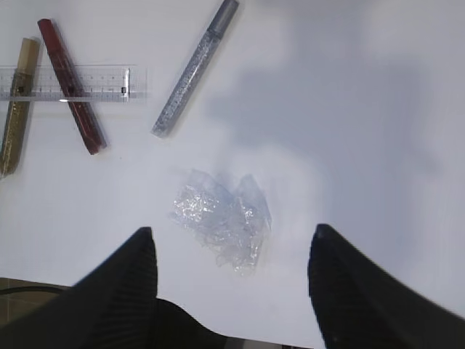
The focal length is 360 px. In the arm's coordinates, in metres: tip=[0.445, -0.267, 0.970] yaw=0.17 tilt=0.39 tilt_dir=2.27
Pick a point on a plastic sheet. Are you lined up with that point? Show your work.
Plastic sheet: pixel (224, 215)
Where the gripper would land: (270, 172)
Gap right in the image ≈ -0.039 m
Gap up in the image ≈ -0.037 m
Image right, in the arm's axes = (cos(yaw), sin(yaw)) = (cos(0.17), sin(0.17)) = (0.986, 0.169)
Image up, in the arm's axes = (-sin(yaw), cos(yaw)) = (-0.169, 0.986)
Move = gap right * image right + gap up * image up = -0.039 * (0.986, 0.169) + (-0.037) * (-0.169, 0.986) = (-0.032, -0.043) m
Target = tip + move = (0.445, -0.267) + (-0.032, -0.043) = (0.413, -0.310) m
Distance to move = sqrt((-0.032)^2 + (-0.043)^2) = 0.054 m
Lined up (within 0.02 m)? 0.054 >= 0.02, so no
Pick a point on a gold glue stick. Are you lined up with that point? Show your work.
Gold glue stick: pixel (17, 105)
Where the gripper would land: (270, 172)
Gap right in the image ≈ -0.229 m
Gap up in the image ≈ 0.059 m
Image right, in the arm's axes = (cos(yaw), sin(yaw)) = (cos(0.17), sin(0.17)) = (0.986, 0.169)
Image up, in the arm's axes = (-sin(yaw), cos(yaw)) = (-0.169, 0.986)
Move = gap right * image right + gap up * image up = -0.229 * (0.986, 0.169) + 0.059 * (-0.169, 0.986) = (-0.236, 0.019) m
Target = tip + move = (0.445, -0.267) + (-0.236, 0.019) = (0.209, -0.248) m
Distance to move = sqrt((-0.236)^2 + 0.019^2) = 0.237 m
Lined up (within 0.02 m)? 0.237 >= 0.02, so no
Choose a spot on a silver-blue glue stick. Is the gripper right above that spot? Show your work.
Silver-blue glue stick: pixel (194, 67)
Where the gripper would land: (270, 172)
Gap right in the image ≈ -0.064 m
Gap up in the image ≈ 0.087 m
Image right, in the arm's axes = (cos(yaw), sin(yaw)) = (cos(0.17), sin(0.17)) = (0.986, 0.169)
Image up, in the arm's axes = (-sin(yaw), cos(yaw)) = (-0.169, 0.986)
Move = gap right * image right + gap up * image up = -0.064 * (0.986, 0.169) + 0.087 * (-0.169, 0.986) = (-0.078, 0.075) m
Target = tip + move = (0.445, -0.267) + (-0.078, 0.075) = (0.367, -0.192) m
Distance to move = sqrt((-0.078)^2 + 0.075^2) = 0.108 m
Lined up (within 0.02 m)? 0.108 >= 0.02, so no
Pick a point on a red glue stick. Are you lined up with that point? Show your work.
Red glue stick: pixel (72, 83)
Where the gripper would land: (270, 172)
Gap right in the image ≈ -0.178 m
Gap up in the image ≈ 0.077 m
Image right, in the arm's axes = (cos(yaw), sin(yaw)) = (cos(0.17), sin(0.17)) = (0.986, 0.169)
Image up, in the arm's axes = (-sin(yaw), cos(yaw)) = (-0.169, 0.986)
Move = gap right * image right + gap up * image up = -0.178 * (0.986, 0.169) + 0.077 * (-0.169, 0.986) = (-0.189, 0.046) m
Target = tip + move = (0.445, -0.267) + (-0.189, 0.046) = (0.256, -0.221) m
Distance to move = sqrt((-0.189)^2 + 0.046^2) = 0.195 m
Lined up (within 0.02 m)? 0.195 >= 0.02, so no
